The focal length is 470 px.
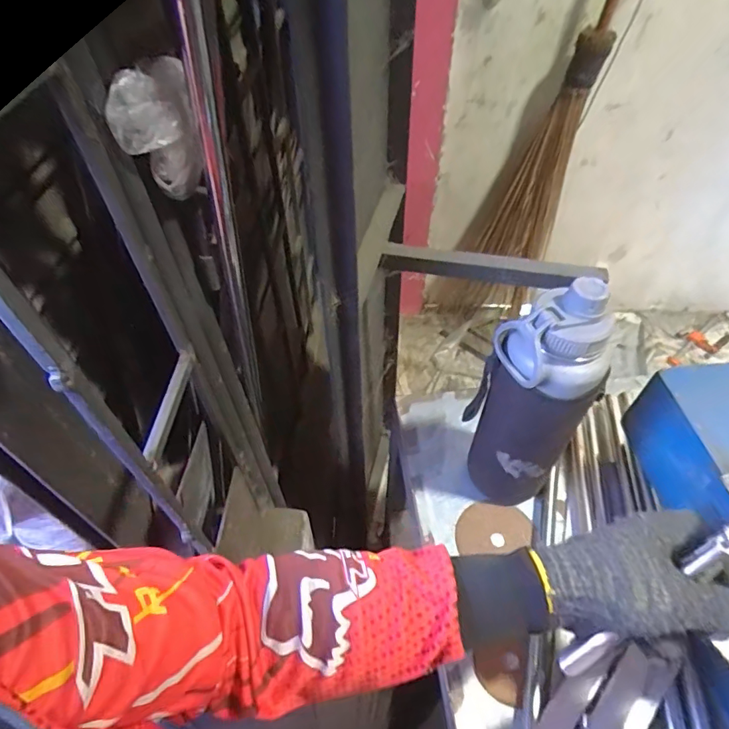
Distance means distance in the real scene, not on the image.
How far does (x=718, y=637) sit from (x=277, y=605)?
30.0cm

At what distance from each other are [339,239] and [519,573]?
318 millimetres

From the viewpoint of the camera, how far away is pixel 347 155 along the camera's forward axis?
37.6 centimetres

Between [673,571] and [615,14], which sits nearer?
[673,571]

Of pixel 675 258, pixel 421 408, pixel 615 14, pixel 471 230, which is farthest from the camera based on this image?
pixel 675 258

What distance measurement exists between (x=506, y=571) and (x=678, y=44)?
1145mm

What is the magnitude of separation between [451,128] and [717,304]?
1.049 meters

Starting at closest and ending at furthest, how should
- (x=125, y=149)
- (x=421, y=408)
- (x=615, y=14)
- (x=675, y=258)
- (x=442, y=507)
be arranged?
1. (x=125, y=149)
2. (x=442, y=507)
3. (x=421, y=408)
4. (x=615, y=14)
5. (x=675, y=258)

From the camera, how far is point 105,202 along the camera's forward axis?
33.2cm

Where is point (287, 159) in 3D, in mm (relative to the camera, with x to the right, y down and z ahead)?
(-152, -406, 938)

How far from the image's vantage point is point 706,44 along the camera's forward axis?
0.962m

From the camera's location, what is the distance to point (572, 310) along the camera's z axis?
38.6cm

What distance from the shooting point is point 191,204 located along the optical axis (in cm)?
38.2

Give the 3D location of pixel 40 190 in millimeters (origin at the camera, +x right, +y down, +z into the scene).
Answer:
(-290, -155, 423)

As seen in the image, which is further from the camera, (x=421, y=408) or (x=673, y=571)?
(x=421, y=408)

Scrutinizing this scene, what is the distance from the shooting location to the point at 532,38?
96.4 cm

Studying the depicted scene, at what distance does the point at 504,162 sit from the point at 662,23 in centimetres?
37.4

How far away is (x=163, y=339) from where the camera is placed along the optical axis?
1.837 feet

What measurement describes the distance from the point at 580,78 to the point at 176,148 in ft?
3.193

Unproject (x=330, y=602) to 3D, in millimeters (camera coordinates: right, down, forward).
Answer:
(-23, 163, 325)

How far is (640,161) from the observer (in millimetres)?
1139

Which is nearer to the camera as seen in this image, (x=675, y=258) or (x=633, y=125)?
(x=633, y=125)

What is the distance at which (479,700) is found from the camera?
0.454 m
